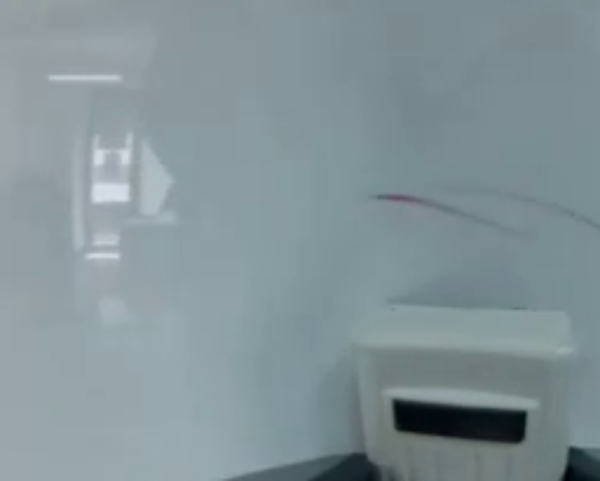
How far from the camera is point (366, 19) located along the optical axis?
101 millimetres

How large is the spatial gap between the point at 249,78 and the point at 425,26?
5.6cm

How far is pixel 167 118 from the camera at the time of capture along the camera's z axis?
0.103 meters

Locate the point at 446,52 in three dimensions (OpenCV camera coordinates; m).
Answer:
(0.043, -0.063, 0.103)

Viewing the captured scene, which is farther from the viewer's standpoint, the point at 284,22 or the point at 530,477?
the point at 284,22

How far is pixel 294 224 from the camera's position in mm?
109

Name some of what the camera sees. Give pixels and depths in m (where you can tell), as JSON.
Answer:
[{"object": "short faint red stroke", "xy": [408, 200]}, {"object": "white ribbed plastic eraser", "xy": [462, 463], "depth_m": 0.066}]

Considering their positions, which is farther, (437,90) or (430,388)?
(437,90)

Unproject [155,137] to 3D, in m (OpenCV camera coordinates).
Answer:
(-0.041, -0.028, 0.104)

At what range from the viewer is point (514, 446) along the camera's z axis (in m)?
0.060

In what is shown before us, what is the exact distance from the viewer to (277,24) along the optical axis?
100 mm

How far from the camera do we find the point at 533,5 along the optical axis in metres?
0.101

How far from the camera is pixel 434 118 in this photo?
107mm

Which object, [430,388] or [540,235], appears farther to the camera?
[540,235]

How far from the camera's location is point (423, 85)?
0.340 ft

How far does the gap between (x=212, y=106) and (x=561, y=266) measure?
0.406ft

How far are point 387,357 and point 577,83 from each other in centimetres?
12.9

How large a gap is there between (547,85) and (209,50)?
114mm
